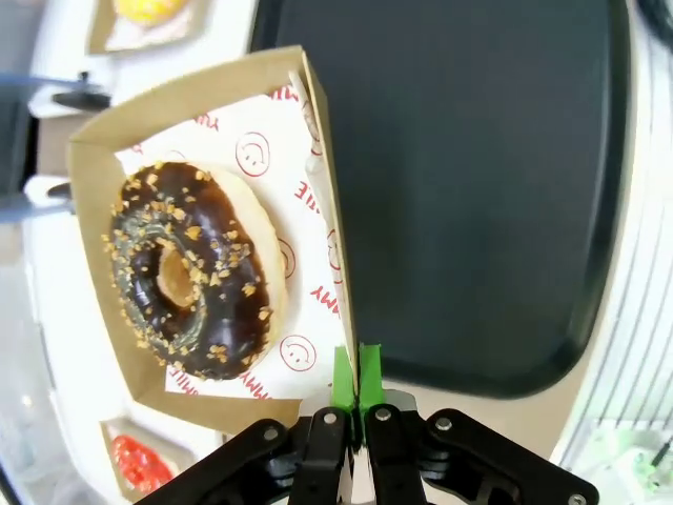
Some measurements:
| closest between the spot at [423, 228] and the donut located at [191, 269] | The donut located at [191, 269]. |
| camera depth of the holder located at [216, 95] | 128mm. |
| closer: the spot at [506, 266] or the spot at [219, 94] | The spot at [219, 94]. |
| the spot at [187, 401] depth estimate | 170mm. |
